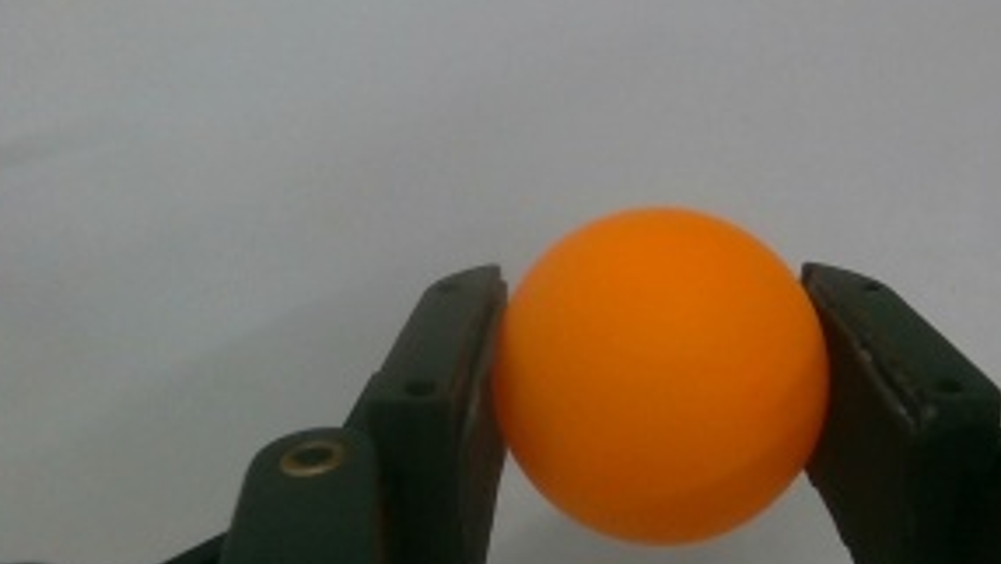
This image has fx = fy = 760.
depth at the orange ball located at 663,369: 0.07 meters
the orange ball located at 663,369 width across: 0.03 meters
